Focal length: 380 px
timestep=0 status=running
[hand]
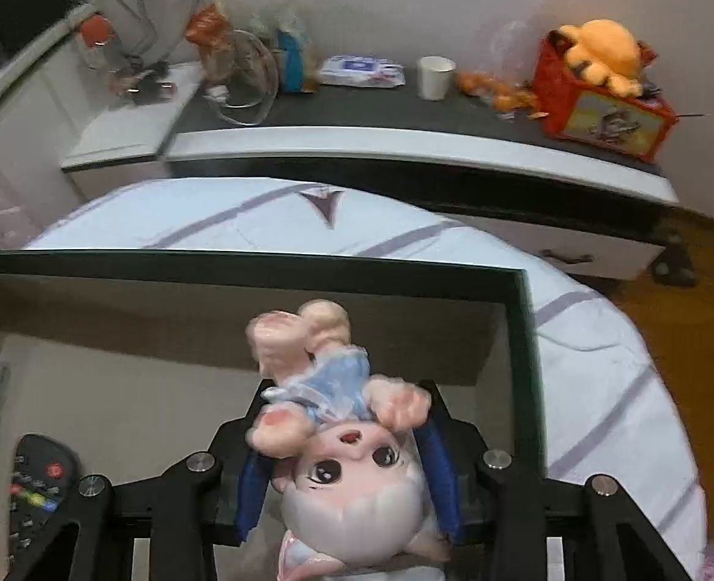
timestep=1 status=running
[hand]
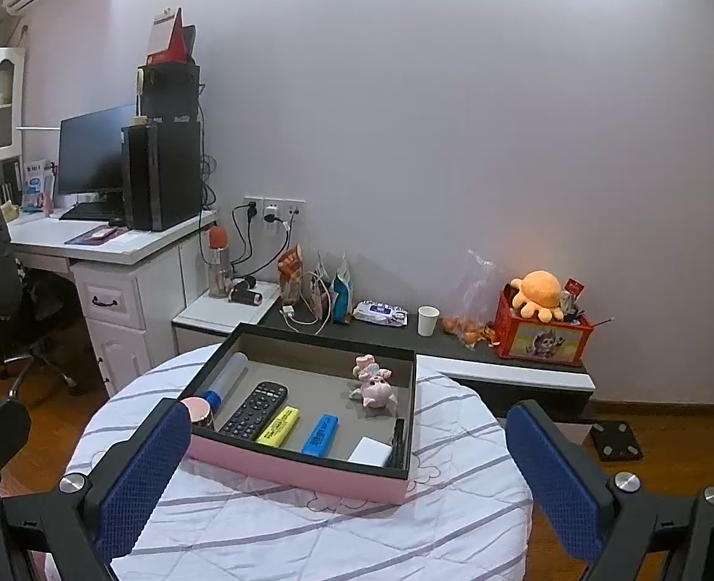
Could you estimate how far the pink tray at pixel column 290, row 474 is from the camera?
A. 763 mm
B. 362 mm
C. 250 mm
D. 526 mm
B
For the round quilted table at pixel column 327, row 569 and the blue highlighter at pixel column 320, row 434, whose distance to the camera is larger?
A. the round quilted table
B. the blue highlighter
B
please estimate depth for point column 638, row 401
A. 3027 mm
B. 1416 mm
B
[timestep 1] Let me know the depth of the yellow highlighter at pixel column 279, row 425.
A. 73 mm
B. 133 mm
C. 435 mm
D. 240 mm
C
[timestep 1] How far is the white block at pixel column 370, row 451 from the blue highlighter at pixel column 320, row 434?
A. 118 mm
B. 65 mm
B
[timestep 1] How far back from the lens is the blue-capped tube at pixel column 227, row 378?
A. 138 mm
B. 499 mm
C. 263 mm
B
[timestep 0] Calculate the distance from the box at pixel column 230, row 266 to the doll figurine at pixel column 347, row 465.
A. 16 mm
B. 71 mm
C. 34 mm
B
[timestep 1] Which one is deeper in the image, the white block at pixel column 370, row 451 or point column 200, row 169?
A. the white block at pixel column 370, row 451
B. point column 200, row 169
B
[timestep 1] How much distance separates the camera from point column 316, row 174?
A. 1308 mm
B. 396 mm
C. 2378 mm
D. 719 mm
A
